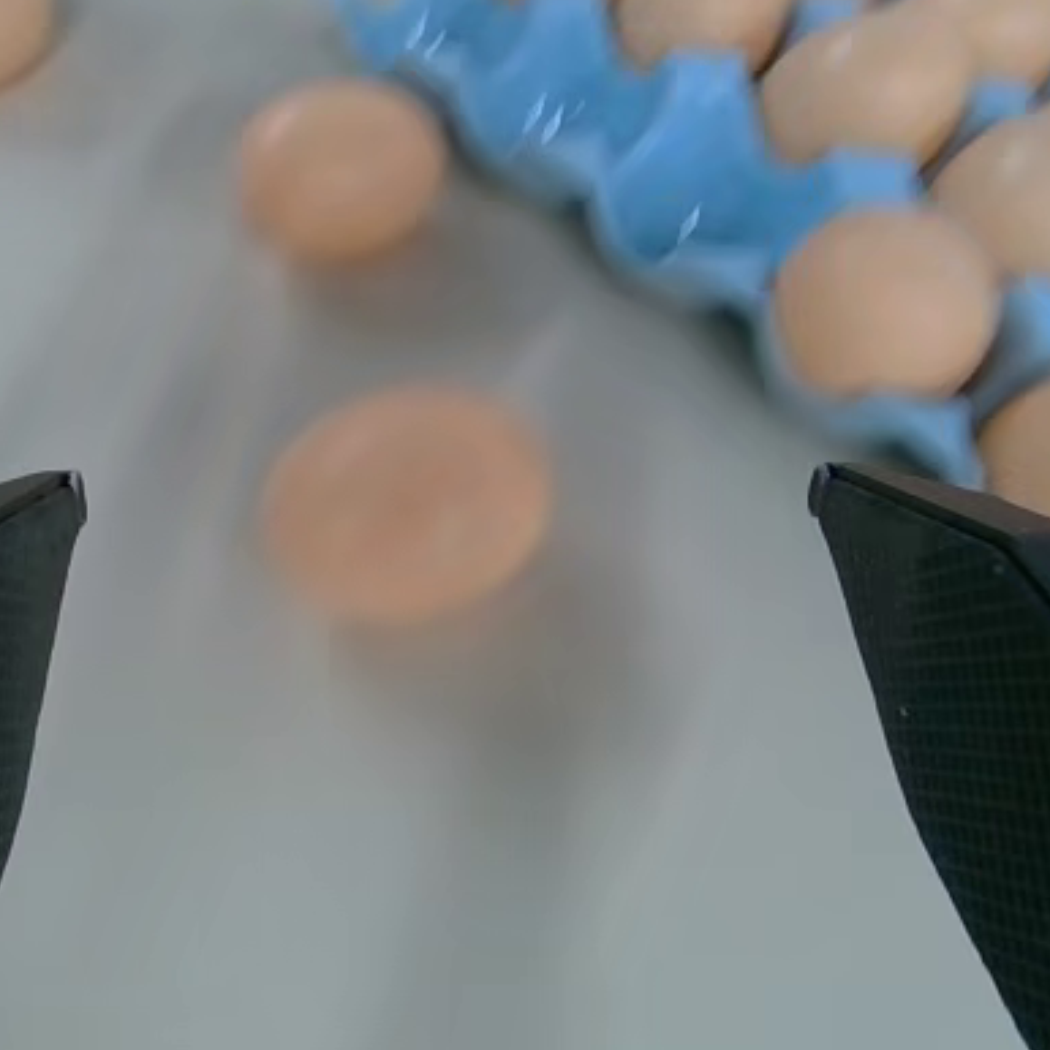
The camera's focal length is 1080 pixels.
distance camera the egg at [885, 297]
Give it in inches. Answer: 8.0 in
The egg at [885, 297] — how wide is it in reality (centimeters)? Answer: 4.2 cm
